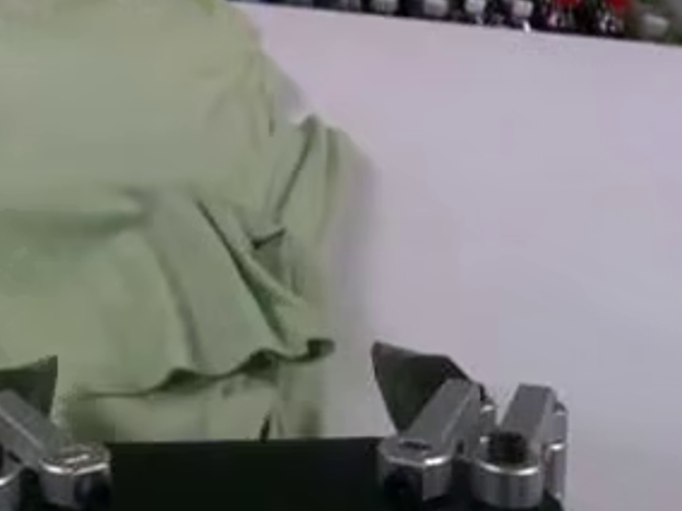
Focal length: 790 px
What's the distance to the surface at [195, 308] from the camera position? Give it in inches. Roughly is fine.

About 11 inches

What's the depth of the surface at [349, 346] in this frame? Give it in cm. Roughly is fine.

About 28 centimeters

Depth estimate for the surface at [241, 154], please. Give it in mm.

About 370 millimeters

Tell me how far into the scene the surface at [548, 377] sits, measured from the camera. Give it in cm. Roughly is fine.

About 29 centimeters

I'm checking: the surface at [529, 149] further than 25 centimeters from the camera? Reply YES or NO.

YES

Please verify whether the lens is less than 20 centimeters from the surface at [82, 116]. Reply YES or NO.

NO

